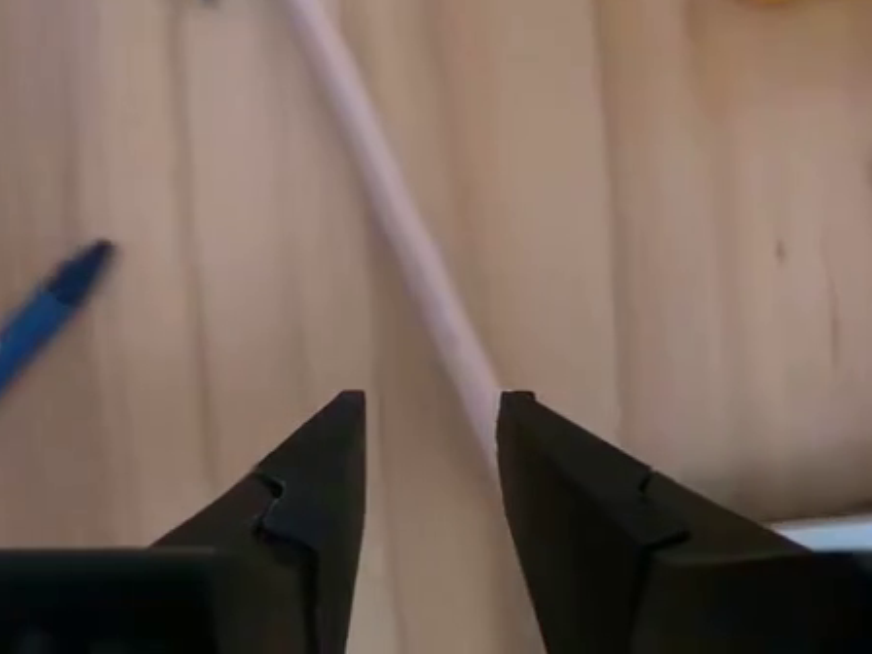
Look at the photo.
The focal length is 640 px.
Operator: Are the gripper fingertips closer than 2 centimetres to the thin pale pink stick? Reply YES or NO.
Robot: NO
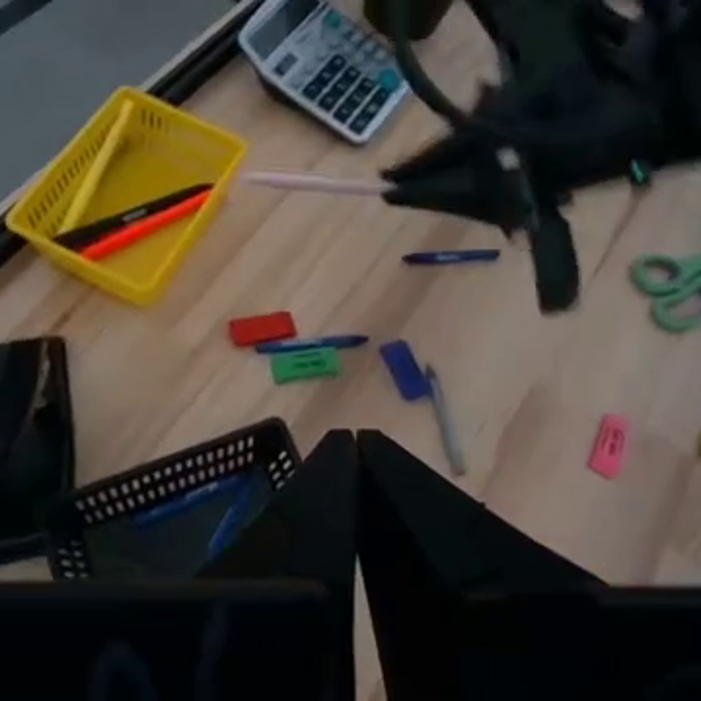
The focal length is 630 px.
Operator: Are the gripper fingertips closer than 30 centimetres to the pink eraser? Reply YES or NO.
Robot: NO
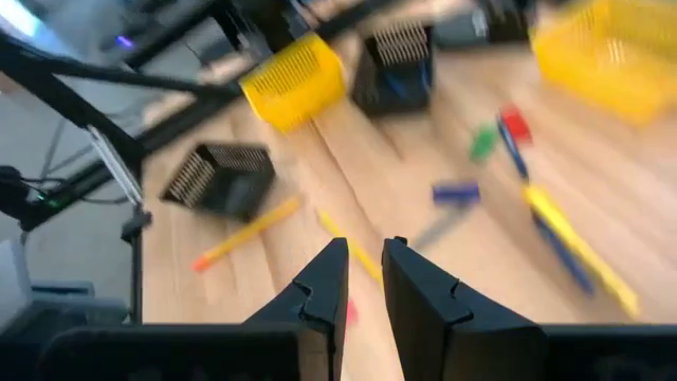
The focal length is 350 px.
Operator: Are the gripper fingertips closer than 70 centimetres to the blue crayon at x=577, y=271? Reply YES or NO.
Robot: YES
